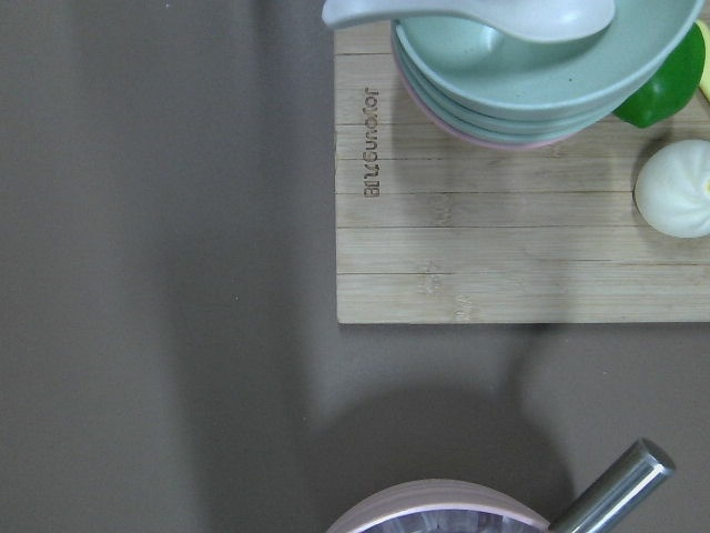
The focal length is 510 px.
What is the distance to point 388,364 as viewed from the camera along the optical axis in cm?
35.6

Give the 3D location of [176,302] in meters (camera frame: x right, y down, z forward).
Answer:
(-0.125, 0.026, 0.359)

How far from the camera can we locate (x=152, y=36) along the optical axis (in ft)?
1.145

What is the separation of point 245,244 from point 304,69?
0.411 ft

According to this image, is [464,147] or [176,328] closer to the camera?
[464,147]

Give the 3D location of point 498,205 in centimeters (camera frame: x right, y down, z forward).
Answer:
(9.4, -3.9, 33.7)

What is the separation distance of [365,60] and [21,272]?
281 mm

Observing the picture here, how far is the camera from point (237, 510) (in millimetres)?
366

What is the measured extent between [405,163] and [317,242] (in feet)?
0.260

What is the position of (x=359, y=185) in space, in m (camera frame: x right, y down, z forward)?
(0.002, -0.052, 0.339)

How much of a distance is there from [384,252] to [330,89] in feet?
0.382

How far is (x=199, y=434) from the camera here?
0.364 meters

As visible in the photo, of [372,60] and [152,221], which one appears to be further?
[152,221]

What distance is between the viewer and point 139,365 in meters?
0.362

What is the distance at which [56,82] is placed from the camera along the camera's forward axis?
1.158ft

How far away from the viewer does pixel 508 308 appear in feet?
1.120

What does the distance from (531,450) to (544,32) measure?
266 mm

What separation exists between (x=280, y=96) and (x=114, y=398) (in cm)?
24.2

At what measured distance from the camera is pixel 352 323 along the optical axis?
1.164 ft

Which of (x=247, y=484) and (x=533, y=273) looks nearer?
(x=533, y=273)

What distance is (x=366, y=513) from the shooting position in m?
0.279
